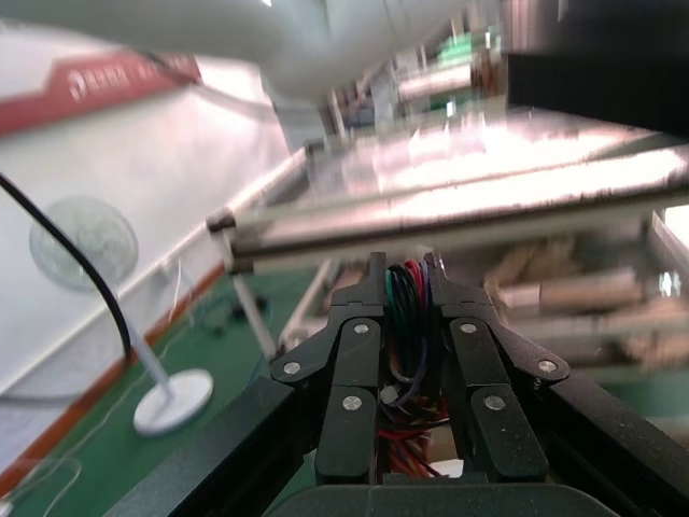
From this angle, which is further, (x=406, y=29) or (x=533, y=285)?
(x=533, y=285)

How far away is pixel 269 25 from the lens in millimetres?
388

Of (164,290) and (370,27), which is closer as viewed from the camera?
(370,27)

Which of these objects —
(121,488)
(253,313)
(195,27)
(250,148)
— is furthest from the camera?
(250,148)

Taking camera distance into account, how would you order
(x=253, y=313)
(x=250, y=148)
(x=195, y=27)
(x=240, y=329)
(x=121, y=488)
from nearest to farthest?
(x=195, y=27)
(x=253, y=313)
(x=121, y=488)
(x=240, y=329)
(x=250, y=148)

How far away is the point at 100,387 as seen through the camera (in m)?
2.44

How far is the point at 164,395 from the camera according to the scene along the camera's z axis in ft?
7.34

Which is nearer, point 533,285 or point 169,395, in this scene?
point 533,285

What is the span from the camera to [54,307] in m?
2.25

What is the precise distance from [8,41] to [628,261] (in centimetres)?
257.7

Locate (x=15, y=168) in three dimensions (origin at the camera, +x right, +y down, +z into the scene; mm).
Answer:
(-1436, -393, 2132)

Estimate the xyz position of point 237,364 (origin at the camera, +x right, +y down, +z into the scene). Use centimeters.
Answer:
(-53.8, 53.6, 240.0)

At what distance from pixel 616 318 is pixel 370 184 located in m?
0.70

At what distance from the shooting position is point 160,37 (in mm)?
347

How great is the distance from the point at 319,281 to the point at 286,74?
1280 millimetres

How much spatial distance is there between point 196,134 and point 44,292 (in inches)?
60.30

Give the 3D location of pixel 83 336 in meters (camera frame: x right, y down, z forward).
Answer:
(-1.298, 0.390, 2.404)

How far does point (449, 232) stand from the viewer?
3.162 feet

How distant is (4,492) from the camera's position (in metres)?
1.95

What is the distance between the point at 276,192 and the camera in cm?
142.5

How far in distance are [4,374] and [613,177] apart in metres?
2.33

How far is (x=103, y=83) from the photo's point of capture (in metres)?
2.54

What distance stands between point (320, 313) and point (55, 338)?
56.68 inches
